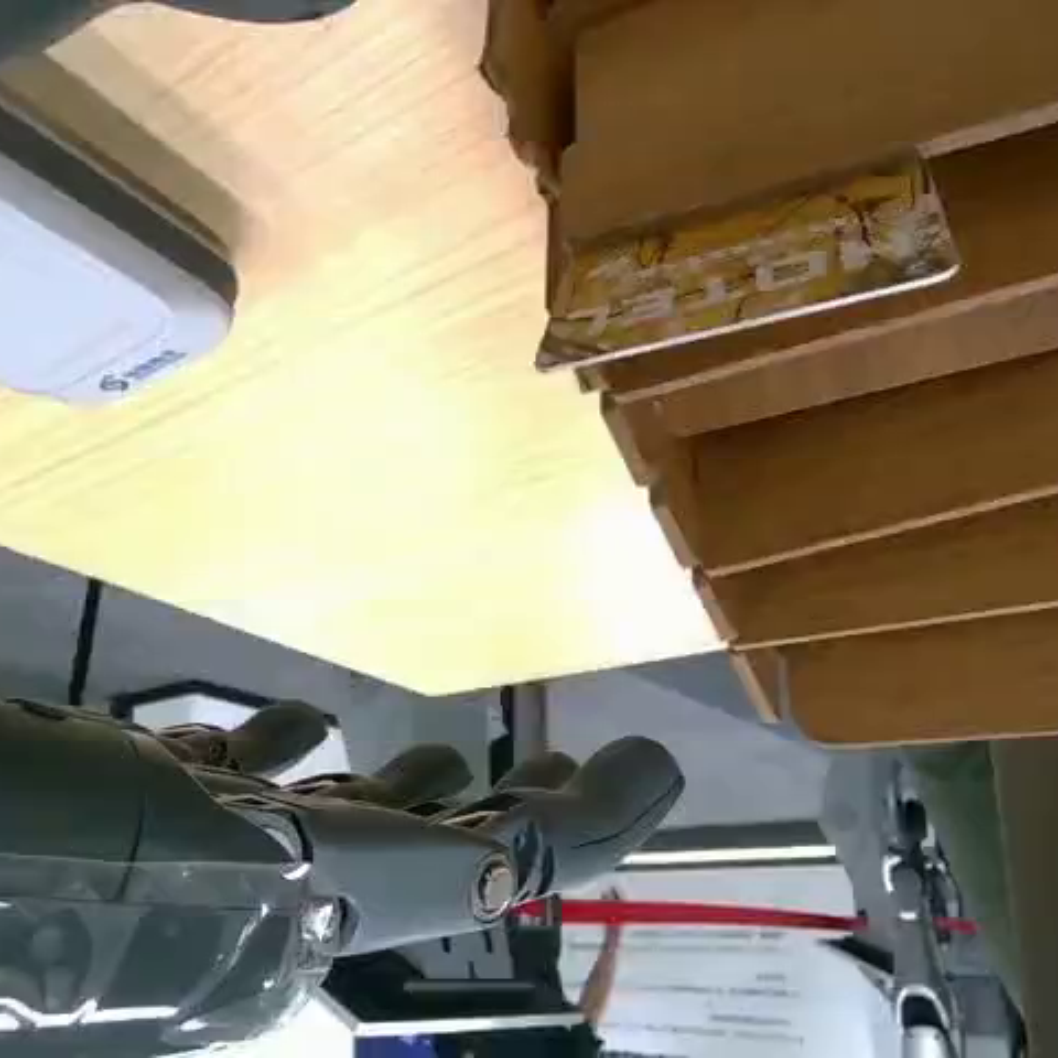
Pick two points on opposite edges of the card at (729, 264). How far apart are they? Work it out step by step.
True size ≈ 5.5 cm
Edge pixels: (548, 308), (947, 213)
Size in the image = sqrt((947 - 548)^2 + (308 - 213)^2) = 410 px
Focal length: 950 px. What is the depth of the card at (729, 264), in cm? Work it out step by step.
Distance from the camera = focal length * true size / size in the image = 950 * 5.5 / 410 = 12.7 cm
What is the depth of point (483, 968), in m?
1.43
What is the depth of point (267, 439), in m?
0.38
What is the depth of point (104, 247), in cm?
24.6
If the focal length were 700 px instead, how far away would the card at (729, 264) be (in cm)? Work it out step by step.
Distance from the camera = focal length * true size / size in the image = 700 * 5.5 / 410 = 9.4 cm
